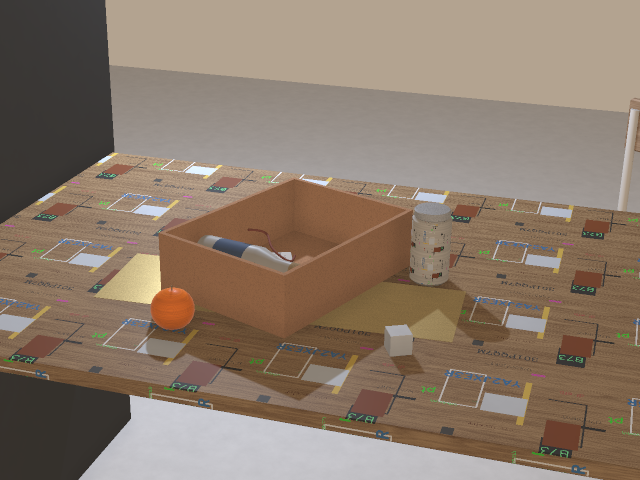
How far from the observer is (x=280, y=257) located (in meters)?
2.059

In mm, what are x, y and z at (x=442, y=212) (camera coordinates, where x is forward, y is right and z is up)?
(2015, 231, 52)

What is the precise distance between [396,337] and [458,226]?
61.7cm

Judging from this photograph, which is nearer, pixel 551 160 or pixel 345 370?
pixel 345 370

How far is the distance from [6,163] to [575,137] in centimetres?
400.6

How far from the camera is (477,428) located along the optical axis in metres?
1.604

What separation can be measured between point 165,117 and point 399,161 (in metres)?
1.442

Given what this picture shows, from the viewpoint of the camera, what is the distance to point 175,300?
1845 millimetres

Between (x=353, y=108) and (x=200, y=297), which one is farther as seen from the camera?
(x=353, y=108)

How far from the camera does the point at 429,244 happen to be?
2.021m

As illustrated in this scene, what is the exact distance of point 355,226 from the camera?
2.196 metres

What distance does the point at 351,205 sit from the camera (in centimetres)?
218.6

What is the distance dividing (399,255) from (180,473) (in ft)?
3.622

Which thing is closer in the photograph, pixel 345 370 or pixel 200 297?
pixel 345 370

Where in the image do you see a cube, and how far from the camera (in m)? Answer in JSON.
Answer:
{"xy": [398, 340], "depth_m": 1.794}

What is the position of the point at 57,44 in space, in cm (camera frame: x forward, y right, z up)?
(245.4, -60.2, 44.9)

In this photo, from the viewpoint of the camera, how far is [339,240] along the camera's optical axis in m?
2.234

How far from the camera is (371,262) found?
6.652ft
